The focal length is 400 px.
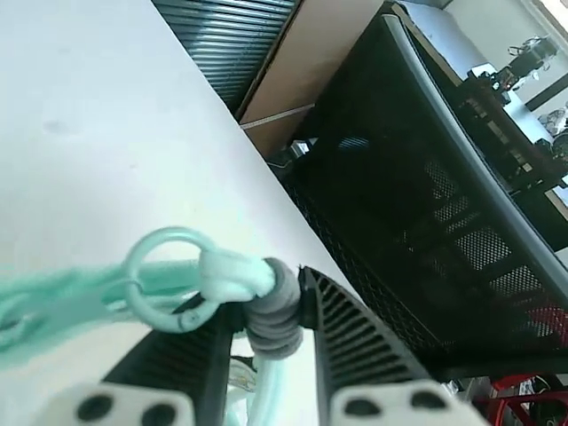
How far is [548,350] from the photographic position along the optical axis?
0.441 metres

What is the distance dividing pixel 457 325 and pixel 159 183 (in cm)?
40.5

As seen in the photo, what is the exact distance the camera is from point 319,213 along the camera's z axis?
59.1cm

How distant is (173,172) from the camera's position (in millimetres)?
401

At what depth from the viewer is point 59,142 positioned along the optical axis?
34.5 centimetres

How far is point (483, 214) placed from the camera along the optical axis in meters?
0.405

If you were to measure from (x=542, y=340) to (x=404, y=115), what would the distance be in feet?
0.952

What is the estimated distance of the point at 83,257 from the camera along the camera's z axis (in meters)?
0.307

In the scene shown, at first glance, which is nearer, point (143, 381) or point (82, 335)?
point (143, 381)

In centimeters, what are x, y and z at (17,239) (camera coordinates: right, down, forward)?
(-19.7, 1.8, 28.7)

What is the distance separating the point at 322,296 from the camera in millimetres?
116

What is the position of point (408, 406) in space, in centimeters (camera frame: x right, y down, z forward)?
(2.2, 3.6, 7.5)

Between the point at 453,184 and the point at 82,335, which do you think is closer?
the point at 82,335

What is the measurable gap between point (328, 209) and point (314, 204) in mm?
25

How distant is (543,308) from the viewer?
42.0 centimetres

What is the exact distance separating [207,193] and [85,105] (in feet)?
0.456

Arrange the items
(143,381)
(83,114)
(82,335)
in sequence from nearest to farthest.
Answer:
1. (143,381)
2. (82,335)
3. (83,114)

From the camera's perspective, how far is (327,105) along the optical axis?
1.748 feet

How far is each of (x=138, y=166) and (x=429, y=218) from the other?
1.058ft

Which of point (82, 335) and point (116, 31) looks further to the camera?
point (116, 31)

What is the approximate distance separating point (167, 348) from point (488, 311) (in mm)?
470

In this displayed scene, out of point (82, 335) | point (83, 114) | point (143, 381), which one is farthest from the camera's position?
point (83, 114)

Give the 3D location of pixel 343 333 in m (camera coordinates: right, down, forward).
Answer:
(0.012, 0.030, 0.100)
